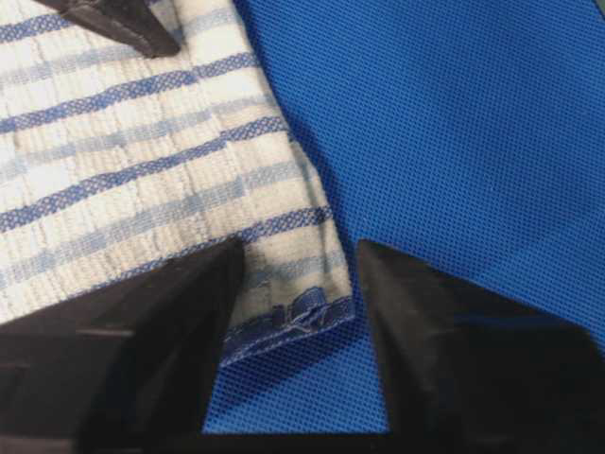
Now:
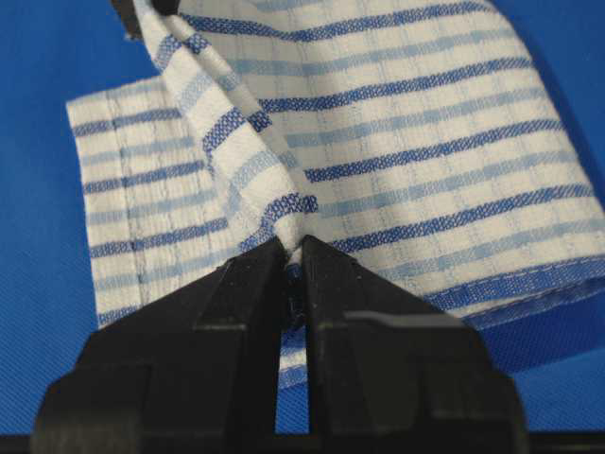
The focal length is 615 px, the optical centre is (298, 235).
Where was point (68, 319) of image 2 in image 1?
out of view
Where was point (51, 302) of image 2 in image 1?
out of view
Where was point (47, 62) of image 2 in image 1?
out of view
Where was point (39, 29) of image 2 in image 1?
out of view
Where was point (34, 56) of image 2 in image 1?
out of view
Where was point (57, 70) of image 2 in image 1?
out of view
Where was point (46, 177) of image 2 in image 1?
out of view
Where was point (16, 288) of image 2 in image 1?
out of view
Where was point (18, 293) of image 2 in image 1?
out of view
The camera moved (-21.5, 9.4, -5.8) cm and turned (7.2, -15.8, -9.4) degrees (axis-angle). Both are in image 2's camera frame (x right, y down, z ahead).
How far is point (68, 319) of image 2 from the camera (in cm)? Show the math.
Match in image 1: out of view, so can't triangulate
Estimated depth ≈ 23.0 cm
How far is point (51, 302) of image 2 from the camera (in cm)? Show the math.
Match in image 1: out of view, so can't triangulate
Estimated depth ≈ 23.4 cm
